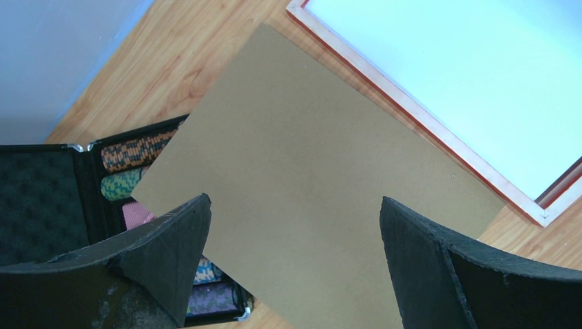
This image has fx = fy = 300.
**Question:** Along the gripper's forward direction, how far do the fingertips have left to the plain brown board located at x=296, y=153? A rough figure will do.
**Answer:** In the pointing direction, the distance still to close between the jaws and the plain brown board is 186 mm.

